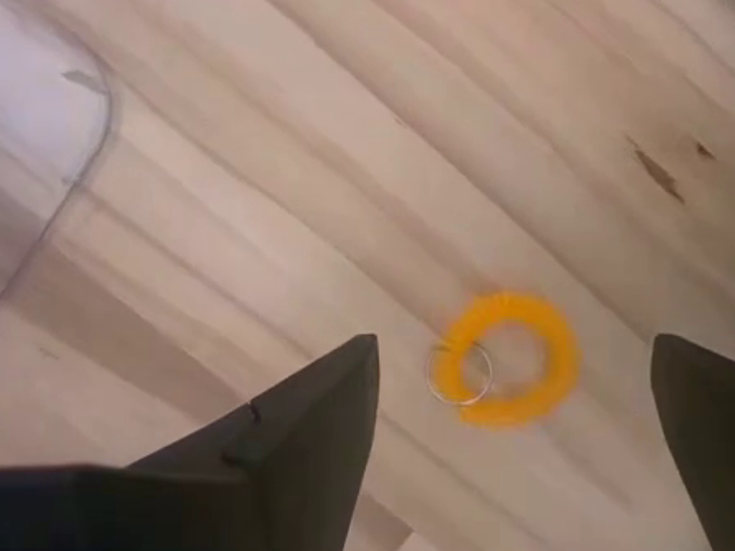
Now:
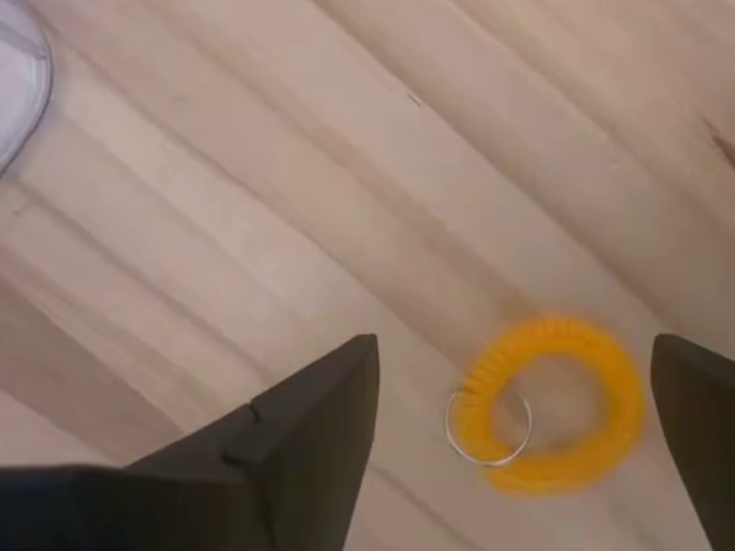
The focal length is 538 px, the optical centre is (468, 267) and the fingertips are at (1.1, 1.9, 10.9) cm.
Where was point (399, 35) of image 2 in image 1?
[384, 68]
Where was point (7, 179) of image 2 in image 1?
[79, 189]
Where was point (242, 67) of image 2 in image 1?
[258, 94]
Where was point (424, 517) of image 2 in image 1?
[410, 444]
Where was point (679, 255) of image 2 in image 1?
[608, 244]
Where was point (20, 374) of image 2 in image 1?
[97, 342]
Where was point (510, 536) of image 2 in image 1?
[476, 458]
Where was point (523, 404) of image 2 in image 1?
[485, 359]
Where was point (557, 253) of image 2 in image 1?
[512, 243]
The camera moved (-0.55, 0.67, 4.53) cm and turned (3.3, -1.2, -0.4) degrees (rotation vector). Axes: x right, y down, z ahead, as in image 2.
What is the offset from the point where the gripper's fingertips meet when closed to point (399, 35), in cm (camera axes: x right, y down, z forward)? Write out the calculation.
In image 1: (384, 68)
Lens distortion: small
Corrected for the turn = (384, 68) rotated by (-3.3, 1.2, 0.4) degrees = (398, 103)
Parallax in y = 103 - 35 = 68 px
Pixels from centre = 103 - 267 = -164 px
Depth = (focal length · move down - pixels from centre · move ahead) / parallax = (538 · 0.67 - (-164) · 4.53) / 68 = (360.46 - (-742.92)) / 68 = 1103.38 / 68 = 16.2 cm
Right of the camera = (x - centre x) · depth / focal length = (399 - 468) · 16.2 / 538 = -2.1 cm
Down from the camera = (y - centre y) · depth / focal length = (35 - 267) · 16.2 / 538 = -7.0 cm
From the fingertips = (right, down, depth) - fingertips = (-2.1, -7.0, 16.2) - (1.1, 1.9, 10.9) = (-3.2, -8.9, 5.3) cm
Would the fingertips close on that exact spot? no
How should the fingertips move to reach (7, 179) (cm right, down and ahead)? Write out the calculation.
In image 1: (79, 189)
Lens distortion: small
Corrected for the turn = (79, 189) rotated by (-3.3, 1.2, 0.4) degrees = (99, 219)
Parallax in x = 99 - 7 = 92 px
Pixels from centre = 99 - 468 = -369 px
Depth = (focal length · move right - pixels from centre · move ahead) / parallax = (538 · (-0.55) - (-369) · 4.53) / 92 = (-295.9 - (-1671.57)) / 92 = 1375.67 / 92 = 15.0 cm
Right of the camera = (x - centre x) · depth / focal length = (7 - 468) · 15.0 / 538 = -12.9 cm
Down from the camera = (y - centre y) · depth / focal length = (179 - 267) · 15.0 / 538 = -2.5 cm
From the fingertips = (right, down, depth) - fingertips = (-12.9, -2.5, 15.0) - (1.1, 1.9, 10.9) = (-14.0, -4.4, 4.1) cm
Would the fingertips close on that exact spot? no
